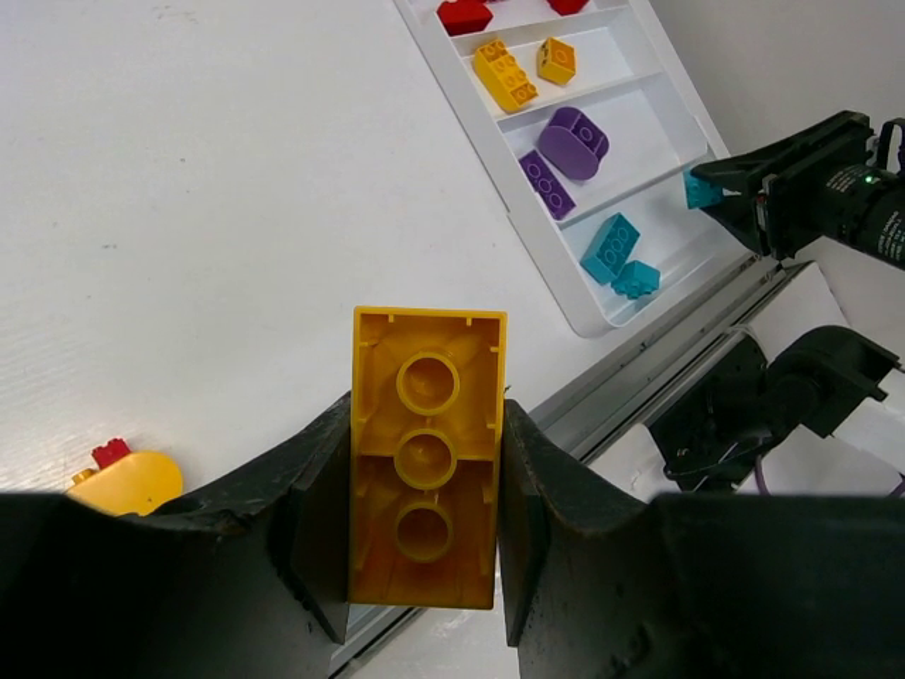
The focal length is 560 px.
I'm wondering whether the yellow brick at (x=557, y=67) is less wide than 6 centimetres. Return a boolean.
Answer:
true
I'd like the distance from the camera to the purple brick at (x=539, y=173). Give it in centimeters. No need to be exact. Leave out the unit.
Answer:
49
